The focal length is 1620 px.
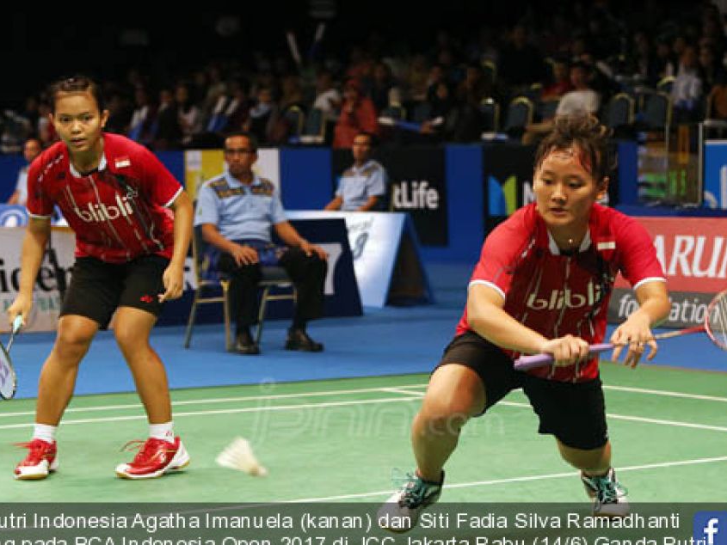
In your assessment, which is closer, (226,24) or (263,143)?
(263,143)

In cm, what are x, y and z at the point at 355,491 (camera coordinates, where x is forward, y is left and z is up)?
(683, 3, -92)

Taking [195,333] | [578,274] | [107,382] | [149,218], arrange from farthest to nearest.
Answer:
[195,333], [107,382], [149,218], [578,274]

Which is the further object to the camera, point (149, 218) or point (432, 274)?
point (432, 274)

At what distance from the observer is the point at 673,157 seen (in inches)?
614

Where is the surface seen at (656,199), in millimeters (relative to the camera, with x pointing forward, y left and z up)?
(15844, -2859, 711)

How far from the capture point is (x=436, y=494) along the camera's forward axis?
225 inches

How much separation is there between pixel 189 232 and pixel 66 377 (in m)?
0.86

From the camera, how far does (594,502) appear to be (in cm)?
610

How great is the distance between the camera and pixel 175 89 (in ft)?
96.0

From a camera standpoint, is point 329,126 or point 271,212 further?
point 329,126

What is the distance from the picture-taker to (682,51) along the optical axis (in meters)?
20.4

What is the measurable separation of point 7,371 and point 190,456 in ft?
3.20

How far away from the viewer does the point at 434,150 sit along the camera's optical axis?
21.0 meters

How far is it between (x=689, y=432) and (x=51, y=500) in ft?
11.2

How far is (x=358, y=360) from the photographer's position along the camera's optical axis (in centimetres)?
1195

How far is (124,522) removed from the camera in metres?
6.17

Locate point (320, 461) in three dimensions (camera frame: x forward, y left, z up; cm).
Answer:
(764, 20, -89)

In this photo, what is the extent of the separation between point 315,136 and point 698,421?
15.6m

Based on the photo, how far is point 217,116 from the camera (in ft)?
82.9

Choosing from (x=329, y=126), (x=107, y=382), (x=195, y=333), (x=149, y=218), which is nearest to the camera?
(x=149, y=218)

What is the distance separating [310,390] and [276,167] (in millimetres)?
12539

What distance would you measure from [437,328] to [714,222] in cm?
251
